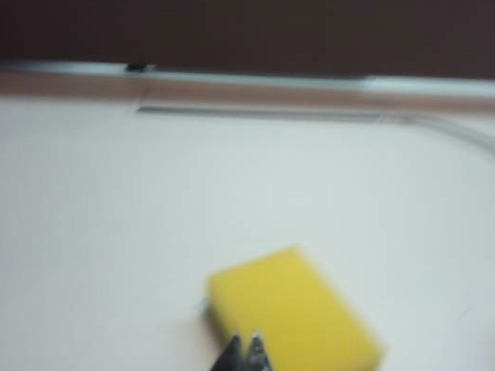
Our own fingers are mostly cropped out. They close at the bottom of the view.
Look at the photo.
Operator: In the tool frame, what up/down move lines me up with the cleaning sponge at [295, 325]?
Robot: It's 0.12 m down.
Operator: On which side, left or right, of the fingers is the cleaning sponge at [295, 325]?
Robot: The answer is right.
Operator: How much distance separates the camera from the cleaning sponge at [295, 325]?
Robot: About 0.25 m.
